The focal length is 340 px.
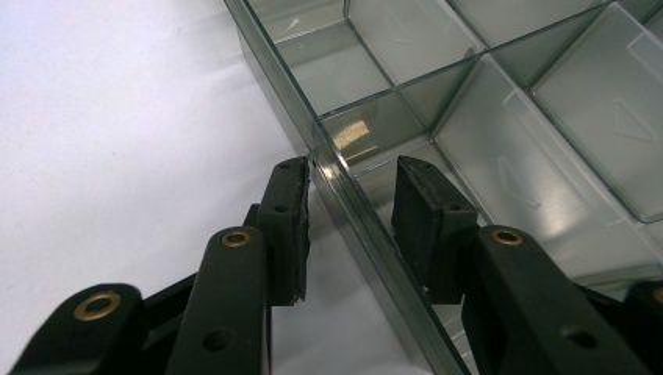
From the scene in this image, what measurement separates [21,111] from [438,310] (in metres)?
0.155

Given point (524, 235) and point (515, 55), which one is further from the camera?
point (515, 55)

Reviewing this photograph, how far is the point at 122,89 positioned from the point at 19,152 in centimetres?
3.8

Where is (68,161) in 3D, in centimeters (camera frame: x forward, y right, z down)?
(11.2, -8.8, -0.9)

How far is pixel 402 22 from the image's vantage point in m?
0.112

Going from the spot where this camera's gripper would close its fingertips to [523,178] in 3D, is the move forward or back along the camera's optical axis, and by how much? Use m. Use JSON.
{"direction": "back", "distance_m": 0.019}

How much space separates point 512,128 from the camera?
0.291ft

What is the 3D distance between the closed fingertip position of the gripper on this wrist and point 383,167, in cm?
1.4

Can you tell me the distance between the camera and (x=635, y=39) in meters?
0.096

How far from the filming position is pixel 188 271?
10.2 centimetres

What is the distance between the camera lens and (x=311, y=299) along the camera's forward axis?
101mm

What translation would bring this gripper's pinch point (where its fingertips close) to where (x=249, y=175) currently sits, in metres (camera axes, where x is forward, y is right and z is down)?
(0.003, -0.038, -0.006)

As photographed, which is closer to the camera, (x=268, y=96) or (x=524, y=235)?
(x=524, y=235)

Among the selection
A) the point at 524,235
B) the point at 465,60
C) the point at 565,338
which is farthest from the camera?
the point at 465,60

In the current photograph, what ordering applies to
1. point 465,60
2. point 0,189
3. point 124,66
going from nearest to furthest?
point 465,60, point 0,189, point 124,66

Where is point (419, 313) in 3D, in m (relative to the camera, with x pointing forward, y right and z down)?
(0.063, 0.016, 0.023)

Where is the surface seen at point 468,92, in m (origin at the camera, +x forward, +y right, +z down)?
(0.097, 0.039, -0.027)

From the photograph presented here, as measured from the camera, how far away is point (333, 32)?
0.141 metres

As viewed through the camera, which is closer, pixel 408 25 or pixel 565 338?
pixel 565 338

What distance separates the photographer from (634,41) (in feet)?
0.319

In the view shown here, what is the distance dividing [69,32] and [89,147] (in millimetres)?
56

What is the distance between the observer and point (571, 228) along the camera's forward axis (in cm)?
8.5

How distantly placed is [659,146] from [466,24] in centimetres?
8.3

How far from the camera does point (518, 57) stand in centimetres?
10.1

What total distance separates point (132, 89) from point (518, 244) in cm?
13.3

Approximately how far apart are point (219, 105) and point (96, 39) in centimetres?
5.9

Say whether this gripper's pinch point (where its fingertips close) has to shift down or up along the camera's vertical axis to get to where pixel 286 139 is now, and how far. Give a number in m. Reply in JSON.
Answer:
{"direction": "up", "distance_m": 0.019}
